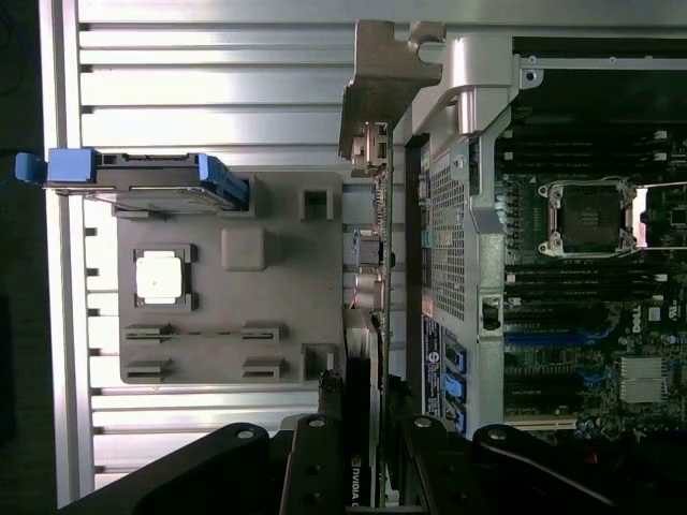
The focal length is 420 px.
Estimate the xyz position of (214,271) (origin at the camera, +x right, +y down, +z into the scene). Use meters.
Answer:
(-0.126, 0.009, 0.413)

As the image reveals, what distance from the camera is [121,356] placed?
16.16 inches

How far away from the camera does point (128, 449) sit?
1.388 feet

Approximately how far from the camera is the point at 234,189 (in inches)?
13.08

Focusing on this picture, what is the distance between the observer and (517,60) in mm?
254

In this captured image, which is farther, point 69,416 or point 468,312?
point 69,416

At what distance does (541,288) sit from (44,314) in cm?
143.7

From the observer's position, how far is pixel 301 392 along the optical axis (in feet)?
1.39

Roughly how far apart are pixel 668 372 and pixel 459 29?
1.311ft

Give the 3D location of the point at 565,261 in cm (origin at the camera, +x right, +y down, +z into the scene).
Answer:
(21.6, -0.1, 40.9)

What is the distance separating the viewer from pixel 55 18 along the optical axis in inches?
16.19

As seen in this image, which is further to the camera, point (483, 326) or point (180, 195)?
point (180, 195)

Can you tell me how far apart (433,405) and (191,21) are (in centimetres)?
44.3

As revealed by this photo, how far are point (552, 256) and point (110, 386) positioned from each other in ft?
1.50

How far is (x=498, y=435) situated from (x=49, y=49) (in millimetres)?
513

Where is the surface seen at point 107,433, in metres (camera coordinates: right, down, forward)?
(-0.237, 0.173, 0.422)

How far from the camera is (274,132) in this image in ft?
1.37

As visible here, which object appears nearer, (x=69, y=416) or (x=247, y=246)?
(x=247, y=246)

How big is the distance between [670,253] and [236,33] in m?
0.48

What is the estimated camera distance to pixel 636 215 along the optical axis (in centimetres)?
40.2

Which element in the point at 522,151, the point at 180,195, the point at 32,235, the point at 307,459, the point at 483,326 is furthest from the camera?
the point at 32,235

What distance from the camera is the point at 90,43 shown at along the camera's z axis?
0.41m

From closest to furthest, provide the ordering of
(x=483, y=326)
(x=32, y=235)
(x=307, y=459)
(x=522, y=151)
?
(x=307, y=459) < (x=483, y=326) < (x=522, y=151) < (x=32, y=235)
